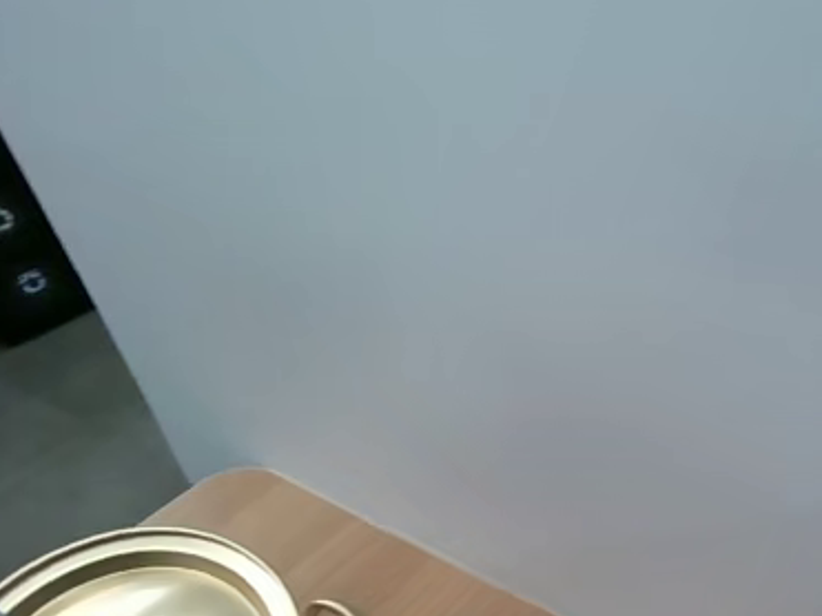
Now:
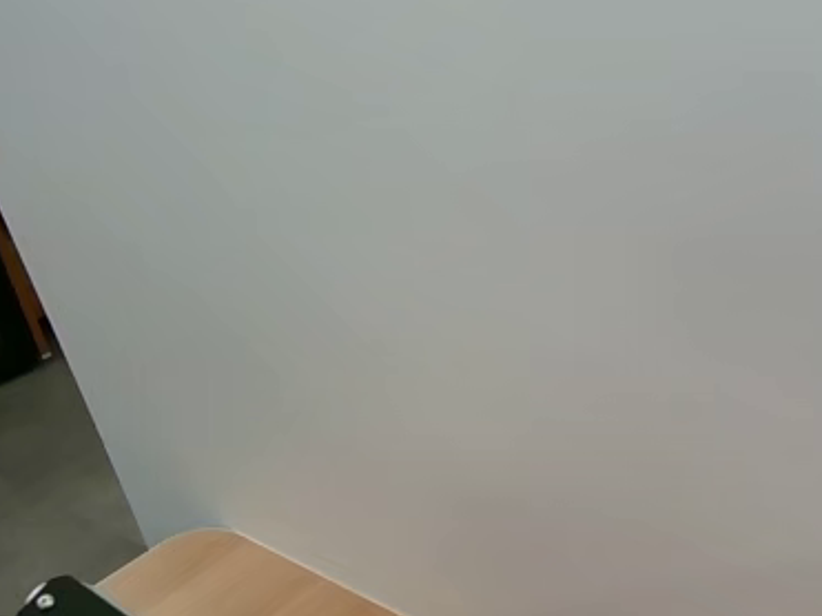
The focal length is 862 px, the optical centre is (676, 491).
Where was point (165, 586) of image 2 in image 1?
[203, 526]
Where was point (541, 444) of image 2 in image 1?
[569, 375]
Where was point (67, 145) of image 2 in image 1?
[57, 61]
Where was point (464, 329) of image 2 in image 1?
[479, 250]
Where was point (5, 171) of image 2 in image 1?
[3, 94]
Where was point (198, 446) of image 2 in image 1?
[226, 383]
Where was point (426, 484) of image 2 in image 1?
[453, 420]
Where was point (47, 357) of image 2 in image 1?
hidden
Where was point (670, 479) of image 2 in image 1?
[708, 413]
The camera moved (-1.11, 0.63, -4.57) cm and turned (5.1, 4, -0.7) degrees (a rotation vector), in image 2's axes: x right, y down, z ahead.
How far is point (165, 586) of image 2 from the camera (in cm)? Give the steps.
In image 1: (203, 526)
Lens distortion: small
Corrected for the turn = (203, 526) rotated by (-5.1, -4, 0.7) degrees = (117, 600)
Disparity in x = 117 - 165 = -48 px
Pixels from centre = 117 - 676 = -559 px
Depth = (focal length * move right - pixels from centre * move ahead) / disparity = (862 * (-1.11) - (-559) * (-4.57)) / (-48) = (-956.82 - 2554.63) / (-48) = -3511.45 / (-48) = 73.2 cm
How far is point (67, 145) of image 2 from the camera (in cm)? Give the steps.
In image 1: (57, 61)
Lens distortion: too large to triangulate
Depth by eye ≈ 56.5 cm
